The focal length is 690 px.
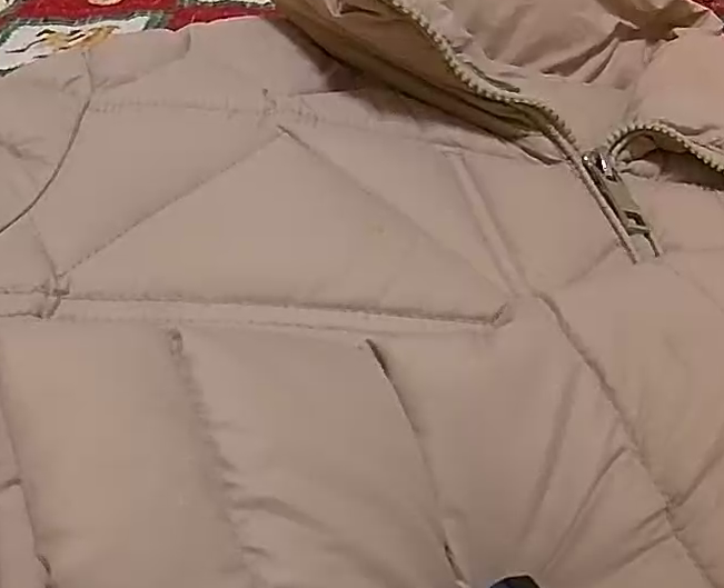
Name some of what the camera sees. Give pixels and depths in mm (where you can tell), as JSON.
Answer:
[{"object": "zipper", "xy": [616, 186], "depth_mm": 211}, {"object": "beige quilted jacket", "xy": [240, 309]}]

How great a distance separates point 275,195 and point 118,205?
0.04m

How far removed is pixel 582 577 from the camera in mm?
99

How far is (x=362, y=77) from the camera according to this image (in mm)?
228

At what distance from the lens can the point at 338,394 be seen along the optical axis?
106 mm

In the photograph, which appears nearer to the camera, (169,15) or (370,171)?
(370,171)

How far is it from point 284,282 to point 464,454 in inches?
2.08

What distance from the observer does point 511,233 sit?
17.9 centimetres

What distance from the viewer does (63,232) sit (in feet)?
0.46

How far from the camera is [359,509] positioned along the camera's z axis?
0.09 m

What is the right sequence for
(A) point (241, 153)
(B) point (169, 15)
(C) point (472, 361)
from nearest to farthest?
(C) point (472, 361) < (A) point (241, 153) < (B) point (169, 15)

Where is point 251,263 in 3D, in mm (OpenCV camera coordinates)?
(-23, -6, 142)

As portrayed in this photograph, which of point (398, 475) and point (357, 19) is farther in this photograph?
point (357, 19)

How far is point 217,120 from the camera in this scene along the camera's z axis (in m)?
0.19

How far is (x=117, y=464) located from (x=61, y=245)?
71 mm

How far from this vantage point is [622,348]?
13.0 centimetres

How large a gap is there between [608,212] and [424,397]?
117 mm

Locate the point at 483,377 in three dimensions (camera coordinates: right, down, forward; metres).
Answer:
(0.022, 0.014, 0.119)
